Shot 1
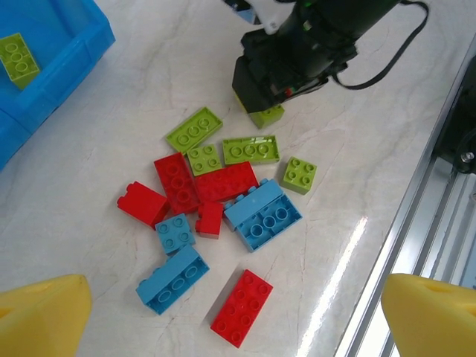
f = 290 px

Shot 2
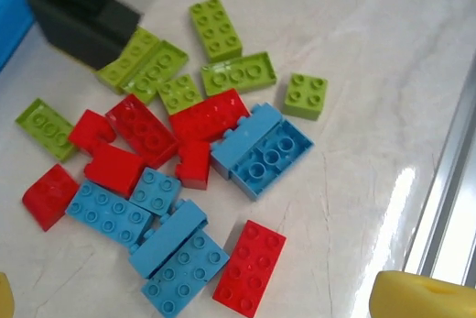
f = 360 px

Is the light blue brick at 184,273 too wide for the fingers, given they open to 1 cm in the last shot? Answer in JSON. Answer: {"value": true}
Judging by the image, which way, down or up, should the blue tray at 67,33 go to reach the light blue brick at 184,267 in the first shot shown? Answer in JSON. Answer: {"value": "down"}
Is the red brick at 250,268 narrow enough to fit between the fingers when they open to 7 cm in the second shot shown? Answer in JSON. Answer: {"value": true}
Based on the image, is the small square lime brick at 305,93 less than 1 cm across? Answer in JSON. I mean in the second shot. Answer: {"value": false}
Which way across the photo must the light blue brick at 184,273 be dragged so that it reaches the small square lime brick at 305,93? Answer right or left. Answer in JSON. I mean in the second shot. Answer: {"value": "right"}
